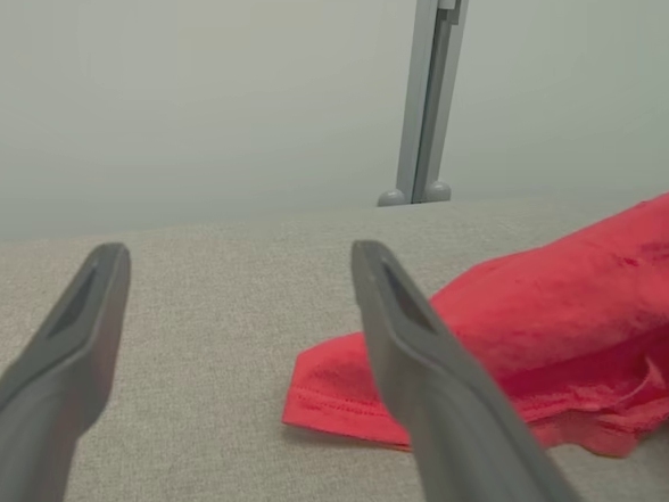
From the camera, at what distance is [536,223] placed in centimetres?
49.4

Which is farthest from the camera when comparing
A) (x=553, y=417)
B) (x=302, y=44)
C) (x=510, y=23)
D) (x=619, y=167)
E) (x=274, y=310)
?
(x=619, y=167)

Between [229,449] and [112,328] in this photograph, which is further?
[229,449]

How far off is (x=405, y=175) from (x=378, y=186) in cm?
4.3

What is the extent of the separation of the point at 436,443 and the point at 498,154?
85.0 cm

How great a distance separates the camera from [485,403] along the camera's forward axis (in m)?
0.074

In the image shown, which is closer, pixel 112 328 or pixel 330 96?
pixel 112 328

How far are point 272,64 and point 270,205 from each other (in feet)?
0.663

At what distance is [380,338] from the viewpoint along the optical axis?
91 mm

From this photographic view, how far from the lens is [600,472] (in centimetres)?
27.7

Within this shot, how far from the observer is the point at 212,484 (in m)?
0.254

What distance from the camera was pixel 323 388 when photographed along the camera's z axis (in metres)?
0.276

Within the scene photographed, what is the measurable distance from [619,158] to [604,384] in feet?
2.432

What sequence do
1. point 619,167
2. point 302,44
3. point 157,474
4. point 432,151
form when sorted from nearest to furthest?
1. point 157,474
2. point 302,44
3. point 432,151
4. point 619,167

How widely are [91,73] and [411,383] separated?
2.193 ft

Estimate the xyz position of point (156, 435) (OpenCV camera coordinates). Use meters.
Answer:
(-0.089, 0.092, 0.273)

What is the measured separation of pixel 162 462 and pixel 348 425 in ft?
0.297

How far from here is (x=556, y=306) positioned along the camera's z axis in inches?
10.83

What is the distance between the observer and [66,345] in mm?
74

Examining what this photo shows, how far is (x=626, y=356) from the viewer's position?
294mm

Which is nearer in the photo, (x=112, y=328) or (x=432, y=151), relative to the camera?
(x=112, y=328)

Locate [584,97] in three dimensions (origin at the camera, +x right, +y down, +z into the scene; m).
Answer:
(0.362, -0.227, 0.856)

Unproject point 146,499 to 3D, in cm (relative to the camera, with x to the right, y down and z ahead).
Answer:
(-8.4, 11.2, 24.5)
